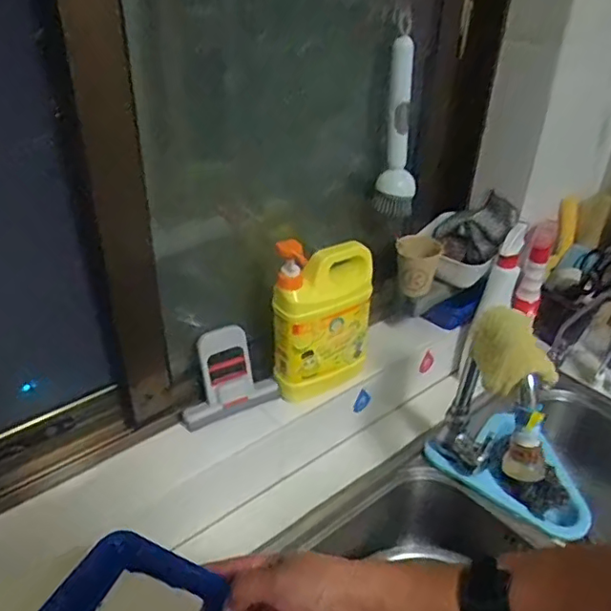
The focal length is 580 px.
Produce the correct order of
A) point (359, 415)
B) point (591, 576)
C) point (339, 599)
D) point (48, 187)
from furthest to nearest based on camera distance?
1. point (359, 415)
2. point (48, 187)
3. point (339, 599)
4. point (591, 576)

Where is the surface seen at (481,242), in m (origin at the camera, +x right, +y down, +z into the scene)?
(0.297, -0.107, 0.976)

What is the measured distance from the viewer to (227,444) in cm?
84.0

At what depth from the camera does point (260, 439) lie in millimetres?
866

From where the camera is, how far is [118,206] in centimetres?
63.9

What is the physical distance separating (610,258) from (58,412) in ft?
3.379

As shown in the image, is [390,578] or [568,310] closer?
[390,578]

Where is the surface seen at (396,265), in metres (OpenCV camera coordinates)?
(0.154, -0.067, 0.975)

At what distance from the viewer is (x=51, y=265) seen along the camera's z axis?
680mm

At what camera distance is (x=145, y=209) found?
64.9cm

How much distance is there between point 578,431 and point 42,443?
0.860 m

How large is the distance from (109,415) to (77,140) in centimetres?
36.6

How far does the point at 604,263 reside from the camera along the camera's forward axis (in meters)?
1.155

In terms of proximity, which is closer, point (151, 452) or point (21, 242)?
point (21, 242)

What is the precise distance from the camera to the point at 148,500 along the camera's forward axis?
31.52 inches

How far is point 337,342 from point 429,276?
8.37 inches

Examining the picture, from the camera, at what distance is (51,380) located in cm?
73.7

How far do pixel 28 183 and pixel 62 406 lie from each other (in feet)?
0.961

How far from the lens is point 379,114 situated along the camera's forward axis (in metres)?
0.841

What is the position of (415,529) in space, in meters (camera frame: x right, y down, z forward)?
(0.178, 0.361, 0.931)

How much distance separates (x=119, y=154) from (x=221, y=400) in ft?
1.225

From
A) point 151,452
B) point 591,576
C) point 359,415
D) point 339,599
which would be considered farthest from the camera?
point 359,415

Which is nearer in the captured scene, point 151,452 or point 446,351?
point 151,452
